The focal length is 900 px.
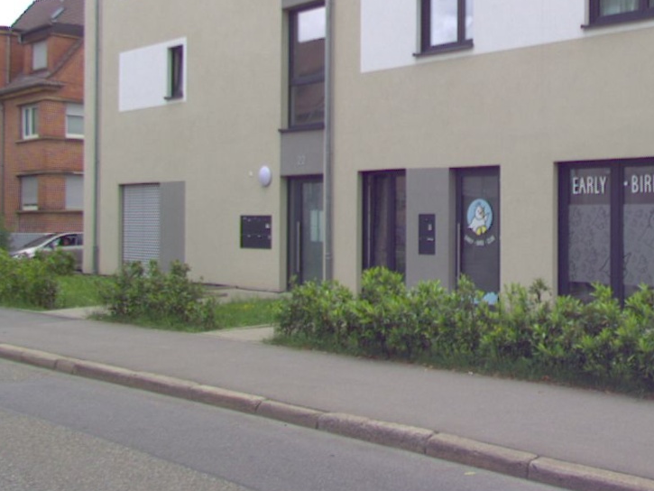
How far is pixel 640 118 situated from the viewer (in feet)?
40.7

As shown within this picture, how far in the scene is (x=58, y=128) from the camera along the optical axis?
3829 centimetres

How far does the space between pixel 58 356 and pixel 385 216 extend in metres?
8.13

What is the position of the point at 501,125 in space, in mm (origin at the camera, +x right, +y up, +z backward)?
(2847, 1901, -14409)

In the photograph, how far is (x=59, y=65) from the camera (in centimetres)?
3851

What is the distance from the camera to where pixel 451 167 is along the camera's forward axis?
15303 mm

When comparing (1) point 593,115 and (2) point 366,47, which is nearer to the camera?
(1) point 593,115

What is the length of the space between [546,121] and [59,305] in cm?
920

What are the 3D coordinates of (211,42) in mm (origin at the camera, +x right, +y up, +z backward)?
(-2583, 4512, -21096)

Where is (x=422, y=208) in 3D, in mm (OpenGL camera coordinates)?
(1706, 632, -15893)

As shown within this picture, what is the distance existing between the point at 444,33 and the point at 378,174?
3.22 meters

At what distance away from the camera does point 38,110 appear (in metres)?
38.4

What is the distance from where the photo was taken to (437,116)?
15.6 meters

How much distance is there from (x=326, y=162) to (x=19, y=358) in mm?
7773

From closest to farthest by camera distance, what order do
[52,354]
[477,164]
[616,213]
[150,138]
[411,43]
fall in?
[52,354] → [616,213] → [477,164] → [411,43] → [150,138]

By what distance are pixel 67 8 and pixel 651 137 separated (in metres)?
38.4

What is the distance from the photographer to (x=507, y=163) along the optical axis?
1433cm

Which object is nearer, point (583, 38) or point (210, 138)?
point (583, 38)

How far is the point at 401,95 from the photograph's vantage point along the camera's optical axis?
53.4 feet

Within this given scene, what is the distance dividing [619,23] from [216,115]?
10698 mm

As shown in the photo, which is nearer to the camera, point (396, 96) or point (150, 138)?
point (396, 96)

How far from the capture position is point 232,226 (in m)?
20.4

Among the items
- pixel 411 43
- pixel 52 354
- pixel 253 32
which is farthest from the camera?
pixel 253 32
